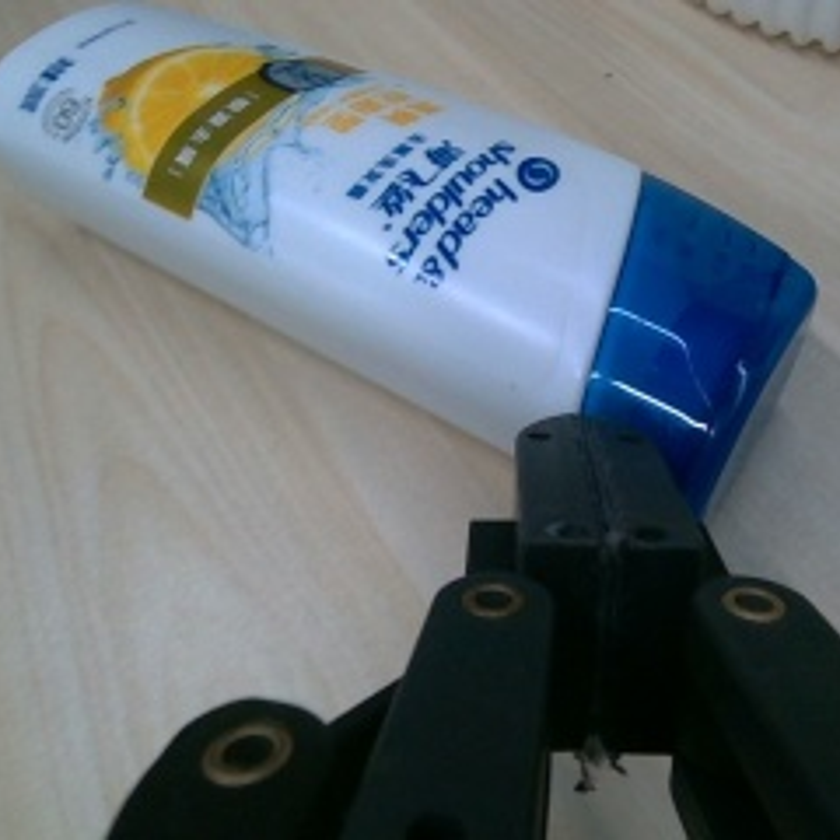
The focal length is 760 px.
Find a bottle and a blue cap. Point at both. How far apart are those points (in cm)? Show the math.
Bottle: at (341, 194), depth ~ 12.7 cm
Blue cap: at (701, 316), depth ~ 11.1 cm
Difference across the image ~ 6.0 cm
Depth difference = 12.7 - 11.1 = 1.6 cm
Distance = sqrt(difference across the image**2 + depth difference**2) = sqrt(6.0**2 + 1.6**2) = 6.2 cm
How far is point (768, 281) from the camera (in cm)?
11.3
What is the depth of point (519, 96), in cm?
18.2
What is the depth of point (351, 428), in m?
0.14
